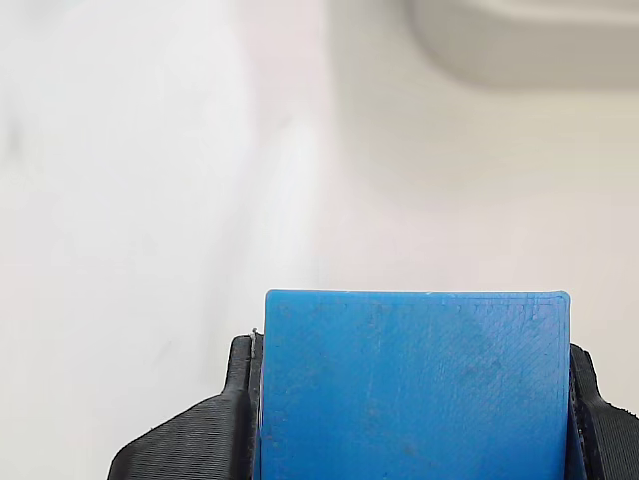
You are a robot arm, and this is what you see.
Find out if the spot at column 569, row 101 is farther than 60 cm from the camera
Nope.

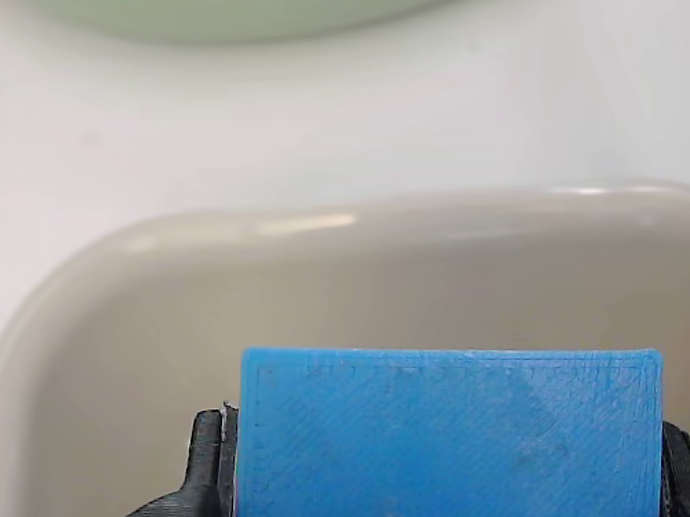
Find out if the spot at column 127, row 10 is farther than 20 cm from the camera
Yep.

